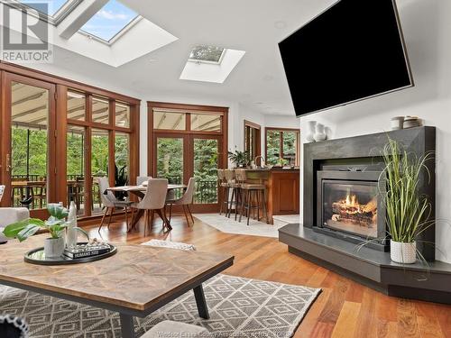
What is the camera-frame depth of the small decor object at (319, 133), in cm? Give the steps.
Opposite edges: (319, 122), (319, 141)
True span across the view ~ 22.9 cm
Apparent span = 141 - 122 = 19 px
Focal length ~ 340 px
Depth = focal length * true span / apparent span = 340 * 22.9 / 19 = 409.8 cm
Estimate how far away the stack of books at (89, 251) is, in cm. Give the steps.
Opposite edges: (63, 253), (114, 247)
True span across the view ~ 33.0 cm
Apparent span = sqrt((114 - 63)**2 + (253 - 247)**2) = 51 px
Depth = focal length * true span / apparent span = 340 * 33.0 / 51 = 220.0 cm
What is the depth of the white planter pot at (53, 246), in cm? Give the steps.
Opposite edges: (53, 237), (53, 259)
True span across the view ~ 13.3 cm
Apparent span = 259 - 237 = 22 px
Depth = focal length * true span / apparent span = 340 * 13.3 / 22 = 205.5 cm
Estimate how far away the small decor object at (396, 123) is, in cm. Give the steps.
Opposite edges: (397, 116), (397, 130)
True span across the view ~ 12.2 cm
Apparent span = 130 - 116 = 14 px
Depth = focal length * true span / apparent span = 340 * 12.2 / 14 = 296.3 cm
